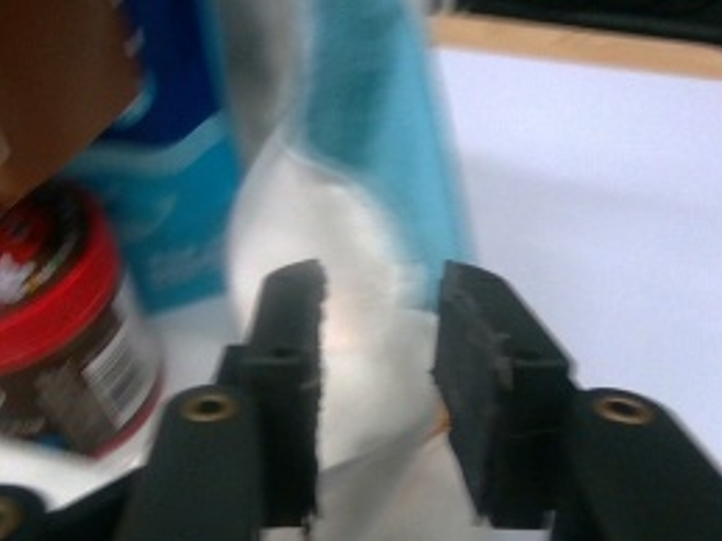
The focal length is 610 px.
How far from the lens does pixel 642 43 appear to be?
42.7 centimetres

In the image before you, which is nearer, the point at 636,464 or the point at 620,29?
the point at 636,464

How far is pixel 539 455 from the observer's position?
7.7cm

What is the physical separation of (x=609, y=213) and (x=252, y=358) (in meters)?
0.244

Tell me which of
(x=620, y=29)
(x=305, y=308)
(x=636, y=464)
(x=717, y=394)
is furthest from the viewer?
(x=620, y=29)

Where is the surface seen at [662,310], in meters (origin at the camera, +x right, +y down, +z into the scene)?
(0.117, 0.016, 0.244)

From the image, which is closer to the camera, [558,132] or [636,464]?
[636,464]

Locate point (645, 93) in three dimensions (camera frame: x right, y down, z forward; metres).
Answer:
(0.156, -0.098, 0.348)

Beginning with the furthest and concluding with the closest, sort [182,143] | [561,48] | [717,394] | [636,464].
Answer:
[561,48] > [717,394] > [182,143] > [636,464]

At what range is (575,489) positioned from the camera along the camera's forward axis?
6.3 cm

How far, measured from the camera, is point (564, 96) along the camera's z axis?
348 millimetres

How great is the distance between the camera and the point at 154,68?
6.37 inches

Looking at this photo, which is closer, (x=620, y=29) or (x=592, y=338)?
(x=592, y=338)

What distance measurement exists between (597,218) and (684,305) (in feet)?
0.178

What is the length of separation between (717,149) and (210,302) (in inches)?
10.18

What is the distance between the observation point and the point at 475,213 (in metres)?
0.283

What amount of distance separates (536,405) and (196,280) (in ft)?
0.583

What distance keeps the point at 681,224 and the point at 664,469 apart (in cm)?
24.5

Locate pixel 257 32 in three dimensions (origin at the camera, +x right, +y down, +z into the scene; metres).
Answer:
(-0.028, -0.065, 0.166)

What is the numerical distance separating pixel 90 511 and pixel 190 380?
0.158 m

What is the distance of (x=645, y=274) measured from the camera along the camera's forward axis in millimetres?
257

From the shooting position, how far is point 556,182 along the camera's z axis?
297 millimetres

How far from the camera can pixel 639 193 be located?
0.290 meters
